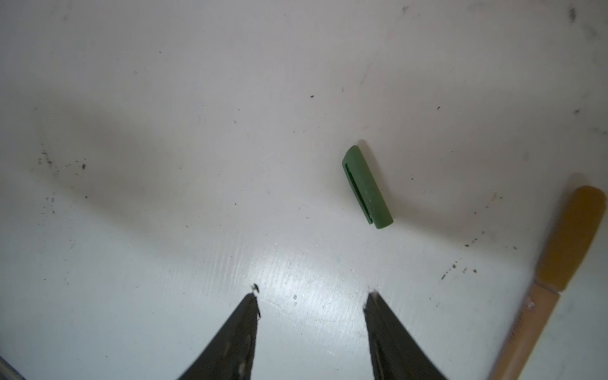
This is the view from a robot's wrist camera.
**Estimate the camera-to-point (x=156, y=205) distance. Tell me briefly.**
21.5 cm, roughly.

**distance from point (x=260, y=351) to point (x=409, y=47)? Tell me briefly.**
That's roughly 26.0 cm.

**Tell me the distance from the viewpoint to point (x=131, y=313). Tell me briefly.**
The depth is 22.6 cm.

